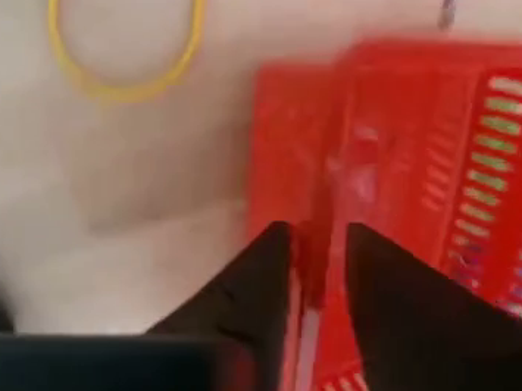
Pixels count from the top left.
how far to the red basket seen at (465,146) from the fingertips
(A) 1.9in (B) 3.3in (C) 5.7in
B
